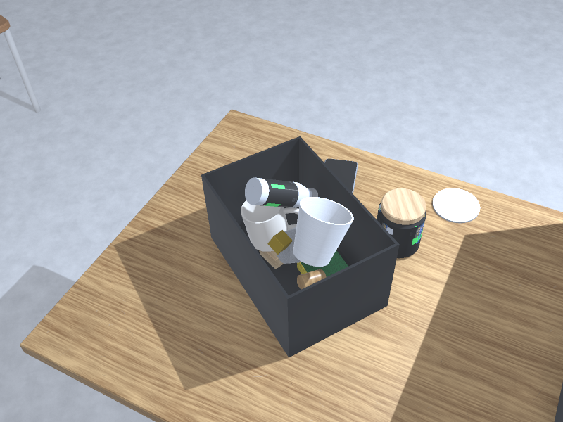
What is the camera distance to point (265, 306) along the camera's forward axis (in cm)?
100.0

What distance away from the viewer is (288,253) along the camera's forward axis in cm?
101.2

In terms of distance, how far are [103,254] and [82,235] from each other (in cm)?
125.5

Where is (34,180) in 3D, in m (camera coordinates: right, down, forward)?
(-1.038, -0.129, 2.542)

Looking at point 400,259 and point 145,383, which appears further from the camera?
point 400,259

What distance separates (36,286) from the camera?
2169 mm

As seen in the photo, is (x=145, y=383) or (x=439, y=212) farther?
(x=439, y=212)

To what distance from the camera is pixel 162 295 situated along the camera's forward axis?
42.66 inches

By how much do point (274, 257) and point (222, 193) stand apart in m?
0.150

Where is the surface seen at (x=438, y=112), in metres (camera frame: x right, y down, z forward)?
(0.724, -0.454, 2.792)

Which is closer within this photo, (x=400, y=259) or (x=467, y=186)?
(x=400, y=259)

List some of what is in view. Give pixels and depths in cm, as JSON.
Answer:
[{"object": "mug", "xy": [265, 228], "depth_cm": 105.9}, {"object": "cylinder", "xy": [310, 278], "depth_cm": 101.6}, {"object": "cup", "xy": [318, 233], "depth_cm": 92.7}, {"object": "cube", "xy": [280, 242], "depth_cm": 98.1}]

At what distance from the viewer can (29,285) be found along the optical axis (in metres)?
2.172

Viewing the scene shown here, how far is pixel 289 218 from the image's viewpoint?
1.200 metres

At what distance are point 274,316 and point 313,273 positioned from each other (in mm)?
106

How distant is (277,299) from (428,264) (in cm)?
34.6

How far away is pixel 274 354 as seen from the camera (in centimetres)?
99.9

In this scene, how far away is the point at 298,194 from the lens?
41.08 inches
